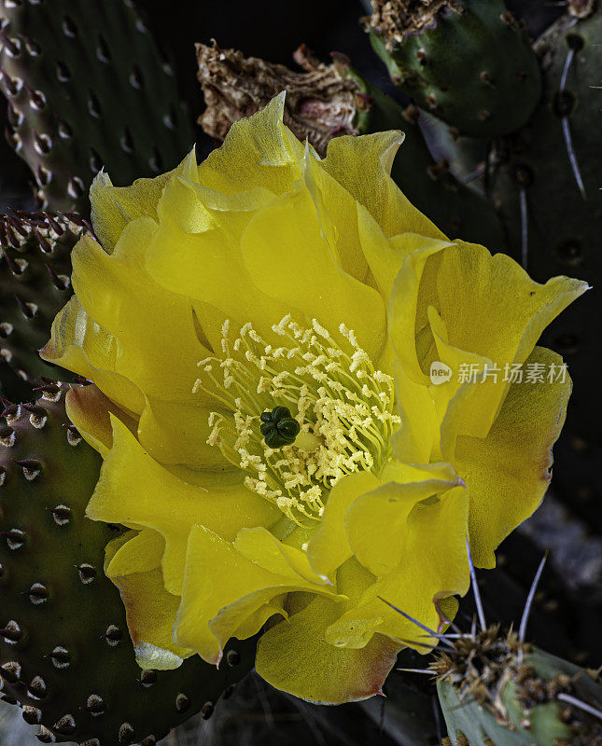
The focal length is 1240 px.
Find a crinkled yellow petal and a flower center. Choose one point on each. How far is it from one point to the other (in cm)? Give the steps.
Crinkled yellow petal: pixel (512, 457), depth ≈ 16.4 cm
Flower center: pixel (299, 411), depth ≈ 19.7 cm
Gap in the image plane ≈ 2.9 cm
Depth gap = 19.7 − 16.4 = 3.3 cm
Distance = √(gap in the image plane² + depth gap²) = √(2.9² + 3.3²) = 4.4 cm
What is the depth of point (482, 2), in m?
0.19
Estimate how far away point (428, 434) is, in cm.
16.2
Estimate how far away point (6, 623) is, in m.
0.16
